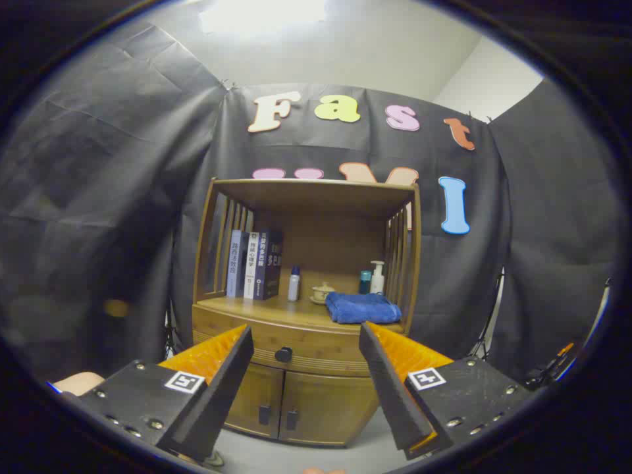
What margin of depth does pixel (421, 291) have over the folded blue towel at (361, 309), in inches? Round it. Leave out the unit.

14

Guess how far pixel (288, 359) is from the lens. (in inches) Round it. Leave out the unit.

16

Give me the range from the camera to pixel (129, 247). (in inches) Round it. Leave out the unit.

20

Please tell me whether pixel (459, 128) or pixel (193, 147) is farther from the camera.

pixel (459, 128)

